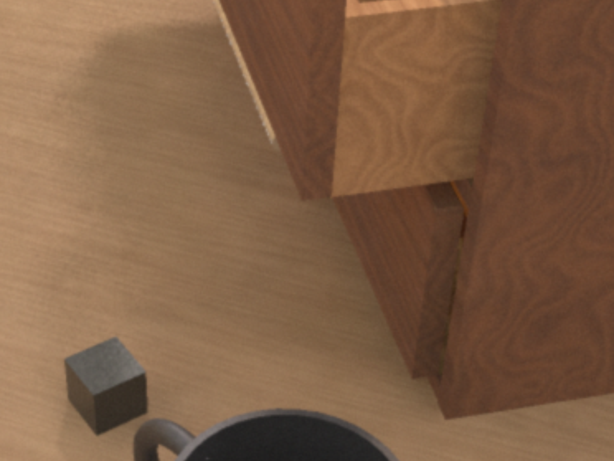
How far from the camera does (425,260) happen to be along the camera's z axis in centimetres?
59.4

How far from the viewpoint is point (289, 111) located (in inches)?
21.69

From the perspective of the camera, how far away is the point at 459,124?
1.806 ft

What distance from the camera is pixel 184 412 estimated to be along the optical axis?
62.8 centimetres

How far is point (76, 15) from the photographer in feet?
2.88

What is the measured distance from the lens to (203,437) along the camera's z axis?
1.679 ft

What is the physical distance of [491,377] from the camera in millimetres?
622
